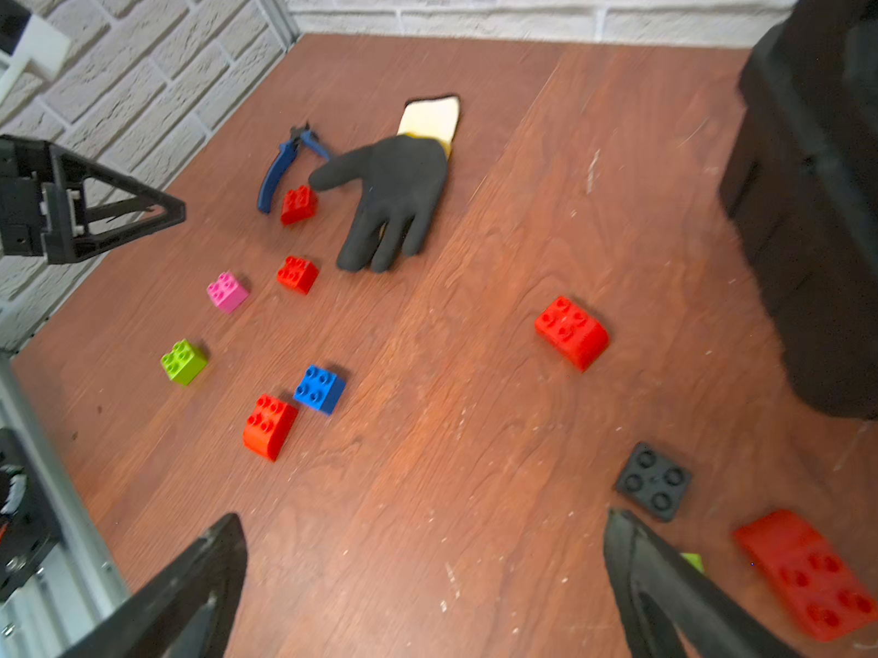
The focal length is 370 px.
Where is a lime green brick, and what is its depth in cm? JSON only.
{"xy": [185, 362], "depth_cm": 39.2}
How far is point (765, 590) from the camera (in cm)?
20.3
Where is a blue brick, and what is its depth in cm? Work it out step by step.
Position in the image: (320, 389)
Edge pixels: (302, 381), (338, 399)
Size in the image = sqrt((338 - 302)**2 + (399 - 381)**2) = 40 px
Actual size ~ 3.6 cm
Depth = focal length * actual size / size in the image = 370 * 3.6 / 40 = 33.3 cm
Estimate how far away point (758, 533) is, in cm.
20.5
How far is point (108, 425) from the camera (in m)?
0.41
